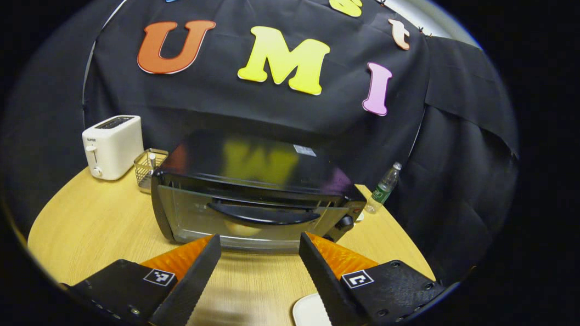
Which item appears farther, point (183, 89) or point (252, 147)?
point (183, 89)

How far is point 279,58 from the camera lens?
0.56m

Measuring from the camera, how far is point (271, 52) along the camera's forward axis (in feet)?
1.76

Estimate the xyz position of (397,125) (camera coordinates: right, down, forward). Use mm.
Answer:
(573, -219, 779)

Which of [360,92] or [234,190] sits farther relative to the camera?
[360,92]

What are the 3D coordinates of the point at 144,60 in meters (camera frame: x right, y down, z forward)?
(-0.540, -0.463, 0.377)

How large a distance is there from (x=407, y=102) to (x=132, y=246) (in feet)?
3.93

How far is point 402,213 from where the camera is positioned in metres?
0.82

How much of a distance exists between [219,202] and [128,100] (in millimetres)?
675

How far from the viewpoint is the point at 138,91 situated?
42.8 centimetres

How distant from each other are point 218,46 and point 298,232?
2.300ft

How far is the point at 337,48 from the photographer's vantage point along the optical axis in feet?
1.90

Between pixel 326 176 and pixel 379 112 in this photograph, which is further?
pixel 379 112

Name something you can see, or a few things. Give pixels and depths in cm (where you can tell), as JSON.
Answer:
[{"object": "small wire basket", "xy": [149, 167]}, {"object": "dark handle", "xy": [265, 214], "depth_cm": 20.6}, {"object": "white plate", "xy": [312, 315]}, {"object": "black electric oven", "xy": [256, 181], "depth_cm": 21.0}, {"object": "wooden table", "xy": [97, 225]}, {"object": "white toaster", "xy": [112, 146]}]

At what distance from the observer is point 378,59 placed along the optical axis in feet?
2.07

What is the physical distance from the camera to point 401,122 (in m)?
0.78

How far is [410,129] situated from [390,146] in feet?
0.61

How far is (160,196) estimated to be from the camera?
0.18 metres
